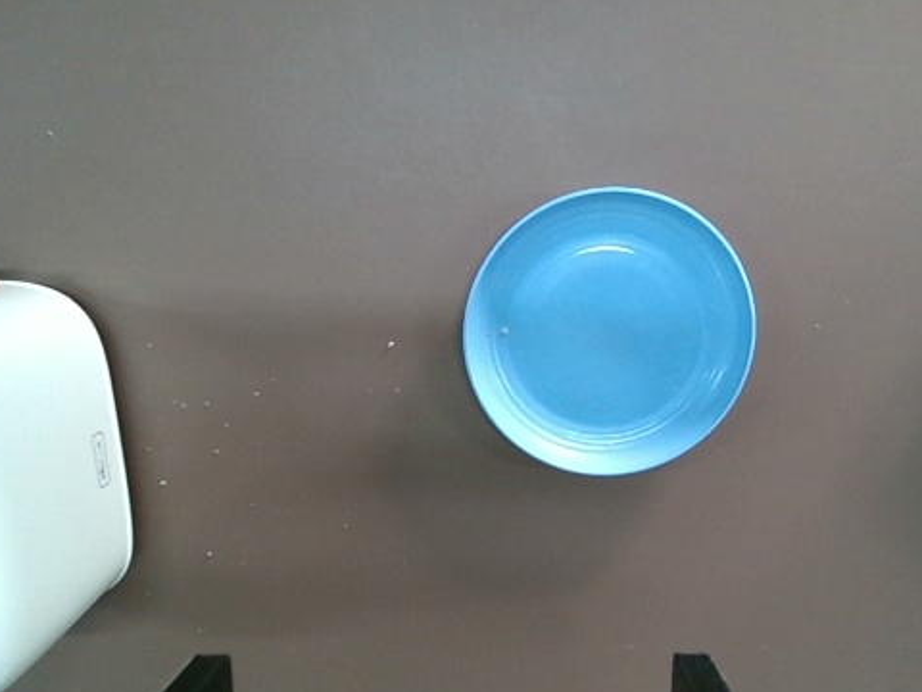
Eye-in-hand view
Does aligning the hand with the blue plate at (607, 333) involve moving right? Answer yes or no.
Yes
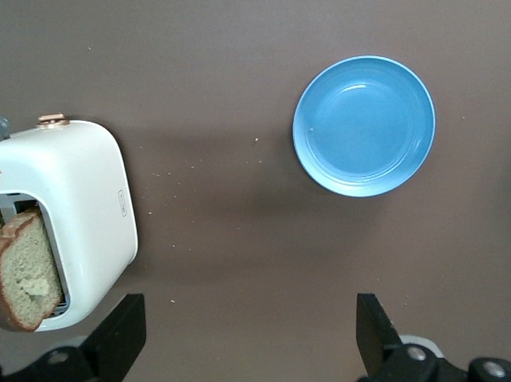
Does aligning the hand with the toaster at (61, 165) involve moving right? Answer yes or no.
No
